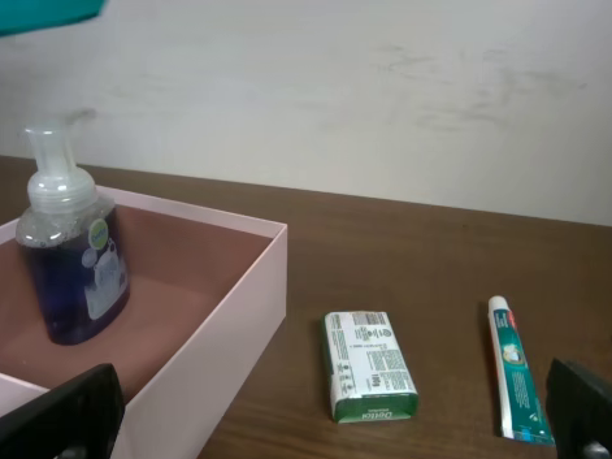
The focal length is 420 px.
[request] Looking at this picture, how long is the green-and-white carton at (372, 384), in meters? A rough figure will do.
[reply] 0.08 m.
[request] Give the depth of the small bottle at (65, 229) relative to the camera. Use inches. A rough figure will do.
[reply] 12 in.
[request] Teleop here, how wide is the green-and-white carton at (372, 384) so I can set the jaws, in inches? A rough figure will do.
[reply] 2 in.
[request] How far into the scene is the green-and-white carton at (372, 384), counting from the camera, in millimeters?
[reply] 282 mm.
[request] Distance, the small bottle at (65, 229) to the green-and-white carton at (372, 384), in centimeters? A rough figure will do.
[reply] 24 cm.
